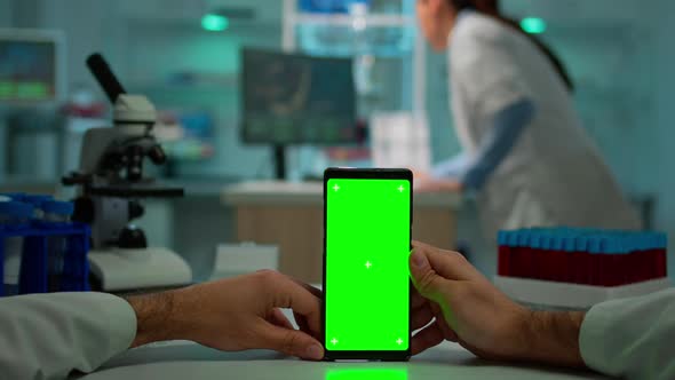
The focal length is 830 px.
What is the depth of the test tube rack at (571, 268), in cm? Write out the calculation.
Endpoints: (497, 264), (666, 272)
True size: about 24.7 cm
Size in the image = sqrt((666 - 497)^2 + (272 - 264)^2) = 169 px
Depth = focal length * true size / size in the image = 830 * 24.7 / 169 = 121.3 cm
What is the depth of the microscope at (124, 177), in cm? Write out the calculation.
Endpoints: (91, 53), (158, 288)
True size: about 40.2 cm
Size in the image = sqrt((158 - 91)^2 + (288 - 53)^2) = 244 px
Depth = focal length * true size / size in the image = 830 * 40.2 / 244 = 136.7 cm
